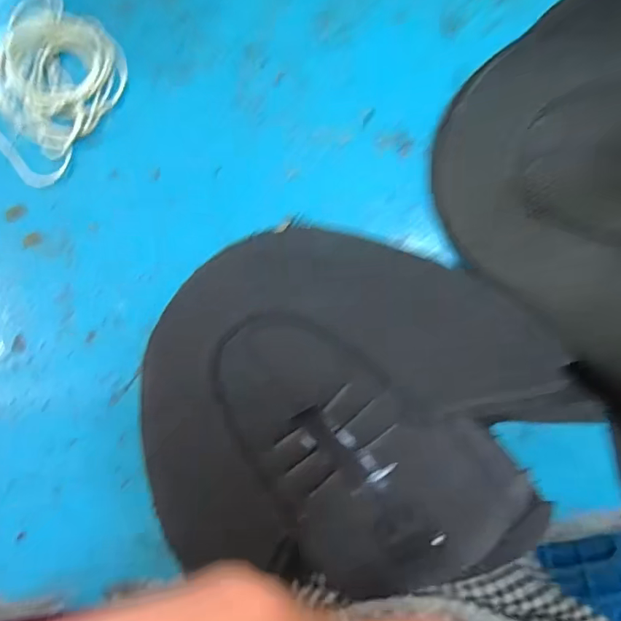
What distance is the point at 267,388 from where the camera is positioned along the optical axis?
225 millimetres

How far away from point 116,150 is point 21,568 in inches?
10.25

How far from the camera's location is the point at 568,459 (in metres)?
0.257

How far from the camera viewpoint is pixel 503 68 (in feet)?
0.854

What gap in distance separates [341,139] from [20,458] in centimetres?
27.2

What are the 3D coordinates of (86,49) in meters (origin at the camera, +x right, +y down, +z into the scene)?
(-0.140, -0.160, 0.285)

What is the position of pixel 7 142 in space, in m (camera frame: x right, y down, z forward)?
(-0.191, -0.105, 0.279)

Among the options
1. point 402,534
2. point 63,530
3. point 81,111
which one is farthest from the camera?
point 81,111

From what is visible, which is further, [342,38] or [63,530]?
[342,38]

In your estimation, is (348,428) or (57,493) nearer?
(348,428)

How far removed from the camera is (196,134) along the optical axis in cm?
28.1

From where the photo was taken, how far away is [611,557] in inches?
25.56

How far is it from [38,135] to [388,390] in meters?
0.262

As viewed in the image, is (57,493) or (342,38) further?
(342,38)

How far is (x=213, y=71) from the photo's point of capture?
0.287 metres

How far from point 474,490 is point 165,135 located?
258mm

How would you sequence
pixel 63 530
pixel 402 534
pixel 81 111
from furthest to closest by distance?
pixel 81 111, pixel 63 530, pixel 402 534

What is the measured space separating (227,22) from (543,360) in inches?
10.46

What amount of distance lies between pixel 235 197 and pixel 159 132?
62 millimetres

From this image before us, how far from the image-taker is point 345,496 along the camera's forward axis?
22.0cm

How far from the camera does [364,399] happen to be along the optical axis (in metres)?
0.223

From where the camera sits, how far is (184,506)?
22.0cm

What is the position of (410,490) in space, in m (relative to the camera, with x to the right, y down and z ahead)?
(0.047, 0.086, 0.213)
